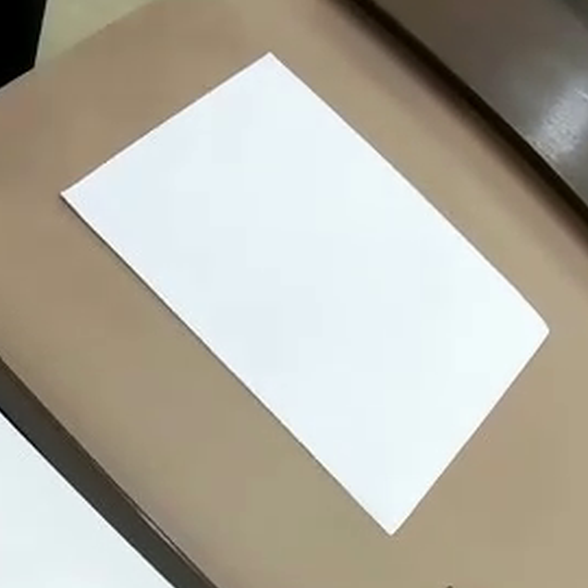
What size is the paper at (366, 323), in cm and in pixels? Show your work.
Real size ≈ 29.6 cm
Opposite edges: (170, 121), (472, 432)
Apparent size = √((472 - 170)² + (432 - 121)²) = 434 px
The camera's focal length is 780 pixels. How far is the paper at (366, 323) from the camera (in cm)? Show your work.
Depth = focal length · real size / apparent size = 780 · 29.6 / 434 = 53.2 cm
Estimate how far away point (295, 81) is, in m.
0.557
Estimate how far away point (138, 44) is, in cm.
53.7
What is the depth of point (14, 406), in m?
0.424
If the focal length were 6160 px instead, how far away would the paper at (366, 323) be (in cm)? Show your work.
Depth = focal length · real size / apparent size = 6160 · 29.6 / 434 = 420.1 cm
